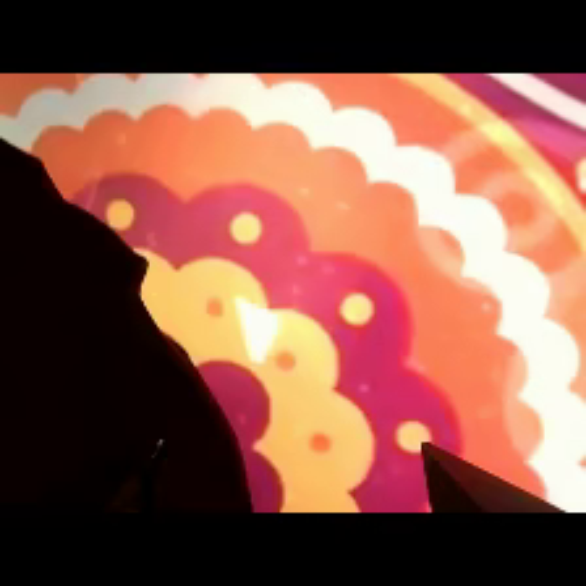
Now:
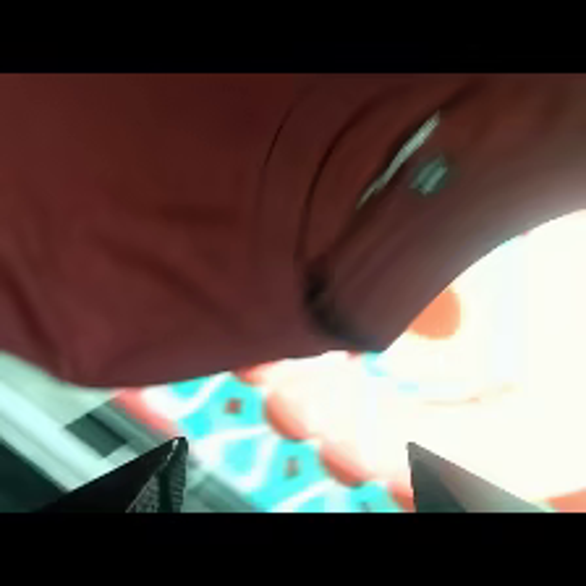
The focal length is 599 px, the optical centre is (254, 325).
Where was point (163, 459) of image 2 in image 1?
on the gripper
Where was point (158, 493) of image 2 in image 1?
on the gripper
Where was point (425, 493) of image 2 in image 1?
on the gripper
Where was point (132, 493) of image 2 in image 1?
on the gripper
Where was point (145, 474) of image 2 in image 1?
on the gripper
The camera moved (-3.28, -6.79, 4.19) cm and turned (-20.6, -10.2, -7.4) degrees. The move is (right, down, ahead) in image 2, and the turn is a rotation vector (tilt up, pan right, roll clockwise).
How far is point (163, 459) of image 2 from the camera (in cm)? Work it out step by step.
Match in image 1: it moves with the camera, so can't triangulate
Depth by eye ≈ 17.3 cm
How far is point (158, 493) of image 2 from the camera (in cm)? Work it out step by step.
Match in image 1: it moves with the camera, so can't triangulate
Depth by eye ≈ 16.8 cm
